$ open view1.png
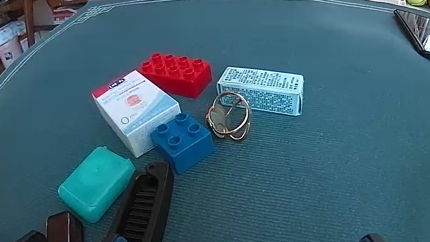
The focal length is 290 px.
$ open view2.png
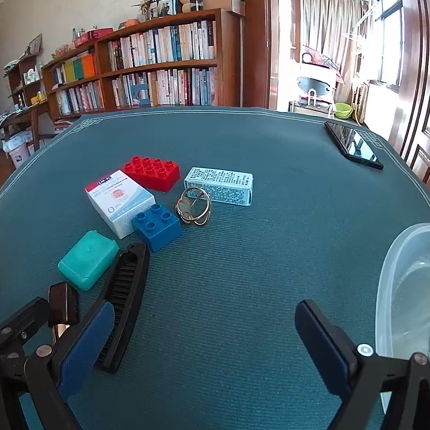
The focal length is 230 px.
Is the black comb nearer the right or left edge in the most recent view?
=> Left.
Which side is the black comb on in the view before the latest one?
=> Left.
